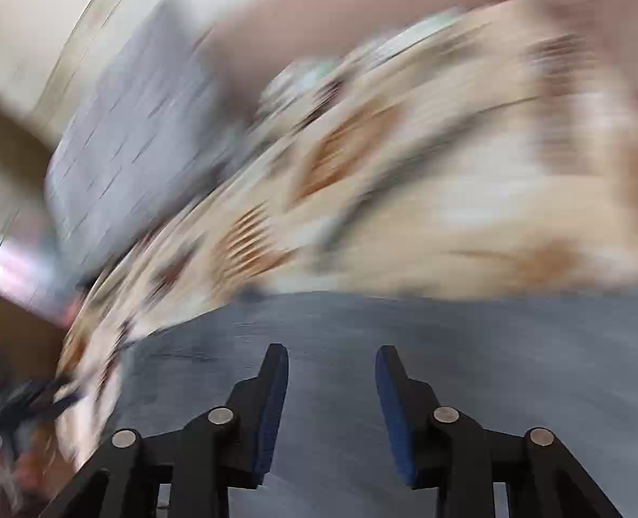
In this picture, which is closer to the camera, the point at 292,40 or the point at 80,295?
the point at 292,40

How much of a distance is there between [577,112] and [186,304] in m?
0.488

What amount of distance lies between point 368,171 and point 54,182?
72.5 centimetres

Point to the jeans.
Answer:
(562, 382)

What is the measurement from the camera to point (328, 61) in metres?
0.501

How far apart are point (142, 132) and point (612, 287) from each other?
2.038 feet

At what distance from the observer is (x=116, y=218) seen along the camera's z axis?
21.85 inches

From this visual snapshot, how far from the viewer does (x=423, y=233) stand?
253 millimetres

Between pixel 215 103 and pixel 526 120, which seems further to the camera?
pixel 215 103

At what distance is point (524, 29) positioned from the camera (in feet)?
0.946

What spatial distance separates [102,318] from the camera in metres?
0.578

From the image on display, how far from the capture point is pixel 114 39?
0.599 meters

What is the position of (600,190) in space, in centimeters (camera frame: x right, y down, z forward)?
(20.2, -5.2, 17.1)

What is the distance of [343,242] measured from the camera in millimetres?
296

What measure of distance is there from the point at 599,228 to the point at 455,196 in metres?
0.121

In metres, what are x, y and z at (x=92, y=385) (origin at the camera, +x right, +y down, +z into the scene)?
(-0.426, 0.231, 0.481)

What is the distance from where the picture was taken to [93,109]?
48.6cm

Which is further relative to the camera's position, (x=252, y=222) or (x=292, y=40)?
(x=292, y=40)
